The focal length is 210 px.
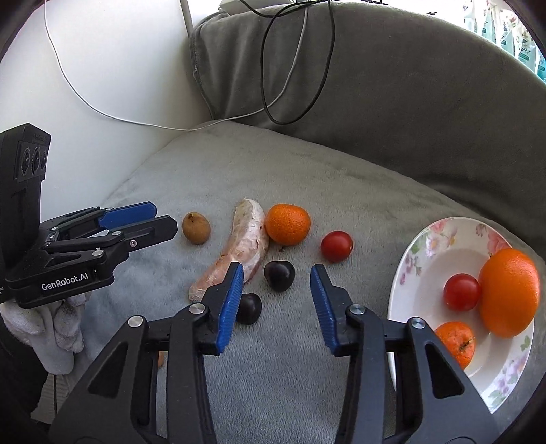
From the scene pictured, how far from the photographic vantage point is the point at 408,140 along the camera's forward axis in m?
0.202

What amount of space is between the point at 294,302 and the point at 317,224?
74mm

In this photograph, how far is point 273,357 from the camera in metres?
0.121

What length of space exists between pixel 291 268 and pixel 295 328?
44 mm

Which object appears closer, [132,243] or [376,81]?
[132,243]

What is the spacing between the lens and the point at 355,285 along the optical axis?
0.148 metres

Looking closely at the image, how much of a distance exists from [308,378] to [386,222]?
15.0cm

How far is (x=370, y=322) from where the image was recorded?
6.5cm

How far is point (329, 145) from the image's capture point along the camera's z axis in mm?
285

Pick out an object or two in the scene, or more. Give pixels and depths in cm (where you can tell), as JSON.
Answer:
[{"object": "dark plum", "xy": [279, 275], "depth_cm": 14.5}, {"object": "plate", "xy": [430, 239], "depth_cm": 13.1}, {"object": "tomato", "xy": [461, 291]}, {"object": "long peeled slice", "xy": [239, 249], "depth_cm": 15.7}, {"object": "gray cushion", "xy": [307, 178], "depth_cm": 22.8}, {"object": "small orange", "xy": [455, 342]}]

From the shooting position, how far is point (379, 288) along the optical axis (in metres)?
0.142

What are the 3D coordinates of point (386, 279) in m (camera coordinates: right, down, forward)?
(0.090, 0.051, 0.145)

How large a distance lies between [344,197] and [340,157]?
0.066 metres

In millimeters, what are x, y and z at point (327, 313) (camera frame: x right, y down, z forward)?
(22, 41, 80)

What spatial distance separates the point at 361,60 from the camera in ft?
0.550

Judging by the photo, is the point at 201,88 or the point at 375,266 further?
the point at 201,88

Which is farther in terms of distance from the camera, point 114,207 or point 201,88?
point 201,88

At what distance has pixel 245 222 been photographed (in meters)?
0.177
